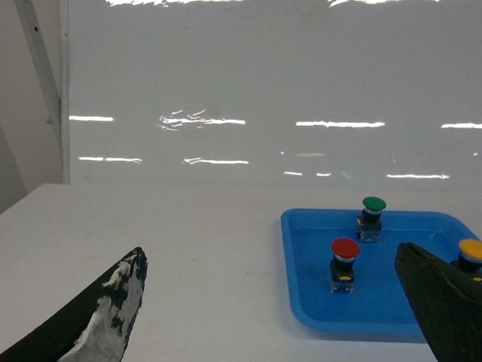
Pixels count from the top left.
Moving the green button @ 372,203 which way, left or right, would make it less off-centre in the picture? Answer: left
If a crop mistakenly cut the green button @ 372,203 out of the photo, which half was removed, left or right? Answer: right
